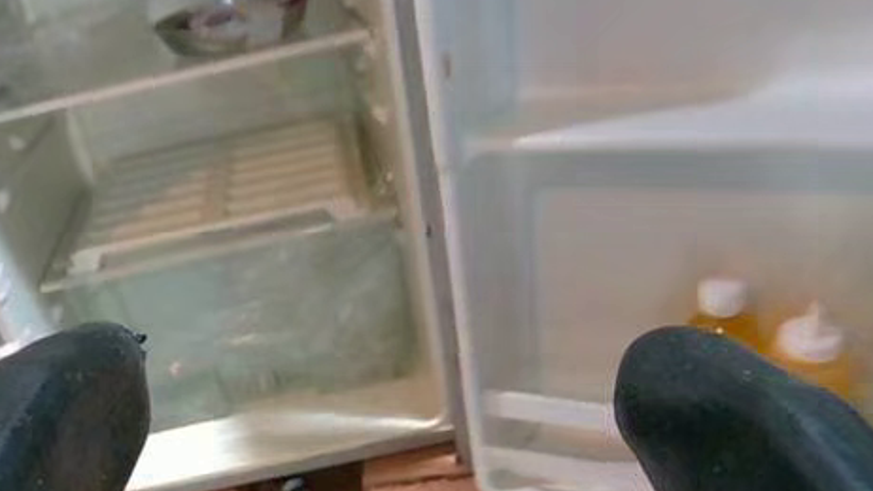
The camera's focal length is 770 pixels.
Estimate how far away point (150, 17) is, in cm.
85.4
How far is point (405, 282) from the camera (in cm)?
82.6
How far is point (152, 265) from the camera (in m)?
0.774
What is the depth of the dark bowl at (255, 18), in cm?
71.2
